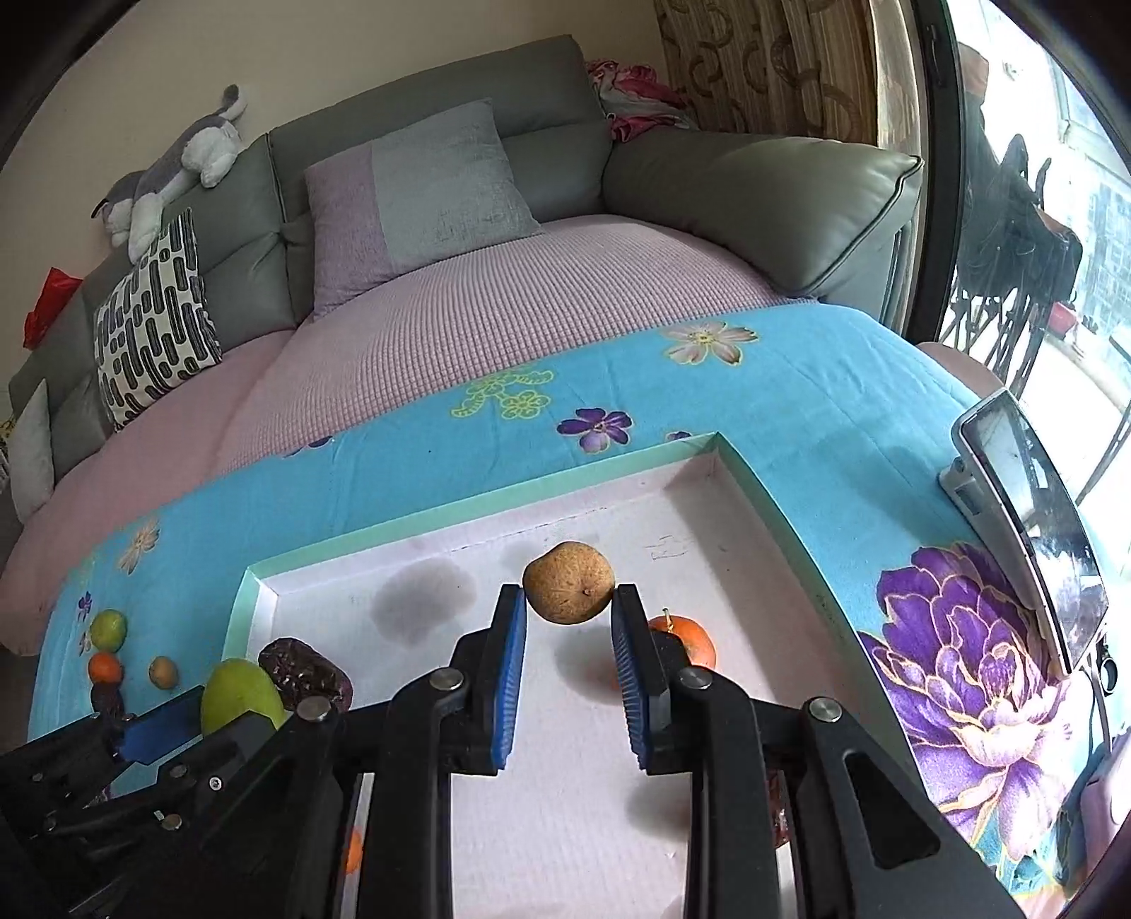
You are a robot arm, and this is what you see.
**Question:** Moving a pointer leftward across the image, is the green fruit at (237,687) reached after the tan fruit at (567,585)?
A) yes B) no
**Answer:** A

**Question:** If I want to set a napkin beside the green fruit at (237,687) on the side away from the tan fruit at (567,585), which side of the green fruit at (237,687) is that in the image, right or left?
A) right B) left
**Answer:** B

